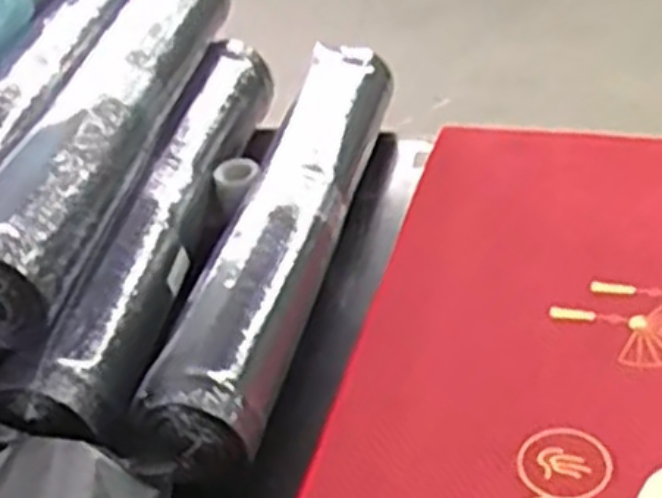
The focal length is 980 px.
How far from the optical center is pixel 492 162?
3.354ft

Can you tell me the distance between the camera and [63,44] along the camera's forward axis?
0.962 meters

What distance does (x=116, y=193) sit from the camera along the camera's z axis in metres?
0.867

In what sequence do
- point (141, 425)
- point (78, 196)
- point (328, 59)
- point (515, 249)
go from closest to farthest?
point (141, 425) < point (78, 196) < point (515, 249) < point (328, 59)

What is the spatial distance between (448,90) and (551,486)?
5.424 ft

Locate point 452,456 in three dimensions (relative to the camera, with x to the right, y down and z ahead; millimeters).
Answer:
(94, 160, 748)

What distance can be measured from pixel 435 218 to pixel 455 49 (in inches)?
56.25

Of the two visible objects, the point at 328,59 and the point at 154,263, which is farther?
the point at 328,59

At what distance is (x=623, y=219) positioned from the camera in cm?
93.1

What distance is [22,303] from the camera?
75.6 centimetres

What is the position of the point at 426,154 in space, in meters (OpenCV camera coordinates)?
(0.103, -0.101, 1.051)

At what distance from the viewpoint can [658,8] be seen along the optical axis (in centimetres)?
242.7

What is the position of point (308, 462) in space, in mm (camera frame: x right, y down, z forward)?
(-18, 172, 786)

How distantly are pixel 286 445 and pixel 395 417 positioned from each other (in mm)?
90

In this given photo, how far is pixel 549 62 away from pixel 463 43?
0.679 feet

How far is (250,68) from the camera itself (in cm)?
107.3

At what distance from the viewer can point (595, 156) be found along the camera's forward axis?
1.036m

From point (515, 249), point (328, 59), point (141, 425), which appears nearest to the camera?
point (141, 425)

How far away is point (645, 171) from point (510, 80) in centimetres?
130.2

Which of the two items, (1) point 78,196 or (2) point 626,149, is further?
(2) point 626,149

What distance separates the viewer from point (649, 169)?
0.997 meters

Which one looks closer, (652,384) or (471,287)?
(652,384)

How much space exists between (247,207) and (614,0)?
6.071 feet
